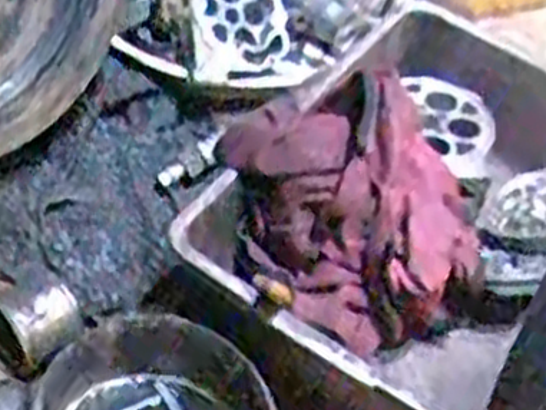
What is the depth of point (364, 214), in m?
0.761
